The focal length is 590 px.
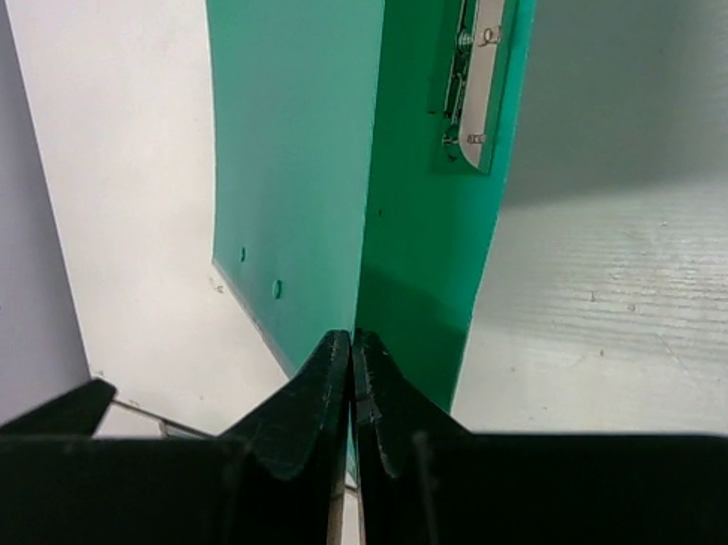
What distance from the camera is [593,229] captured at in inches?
10.33

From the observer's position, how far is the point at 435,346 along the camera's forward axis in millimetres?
163

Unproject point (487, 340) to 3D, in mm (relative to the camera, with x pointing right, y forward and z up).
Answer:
(65, 313, -36)

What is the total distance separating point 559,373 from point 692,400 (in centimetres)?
5.8

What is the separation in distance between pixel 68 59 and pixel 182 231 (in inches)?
8.45

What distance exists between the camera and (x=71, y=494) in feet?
0.104

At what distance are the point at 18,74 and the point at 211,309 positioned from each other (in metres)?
0.395

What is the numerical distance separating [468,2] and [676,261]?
0.160m

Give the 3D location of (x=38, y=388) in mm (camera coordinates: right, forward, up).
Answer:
(-373, 665, -133)

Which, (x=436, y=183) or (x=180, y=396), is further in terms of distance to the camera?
(x=180, y=396)

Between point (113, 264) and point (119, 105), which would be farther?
point (113, 264)

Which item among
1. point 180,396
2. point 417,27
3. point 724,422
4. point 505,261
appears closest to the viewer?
point 417,27

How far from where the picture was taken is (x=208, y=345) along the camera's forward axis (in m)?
0.490

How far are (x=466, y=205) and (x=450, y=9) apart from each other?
48 millimetres

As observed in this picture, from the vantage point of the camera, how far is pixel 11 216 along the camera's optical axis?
637 millimetres

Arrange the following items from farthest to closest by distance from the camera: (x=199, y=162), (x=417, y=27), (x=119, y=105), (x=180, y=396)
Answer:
(x=180, y=396)
(x=119, y=105)
(x=199, y=162)
(x=417, y=27)

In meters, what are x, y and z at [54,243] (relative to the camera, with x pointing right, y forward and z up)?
(-0.360, 0.674, 0.034)

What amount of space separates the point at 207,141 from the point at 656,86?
0.991 ft

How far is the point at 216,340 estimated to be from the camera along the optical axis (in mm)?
481

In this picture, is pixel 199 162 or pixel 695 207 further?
pixel 199 162

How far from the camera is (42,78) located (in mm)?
573

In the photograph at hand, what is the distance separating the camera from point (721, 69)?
21.8 centimetres

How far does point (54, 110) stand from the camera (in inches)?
22.43
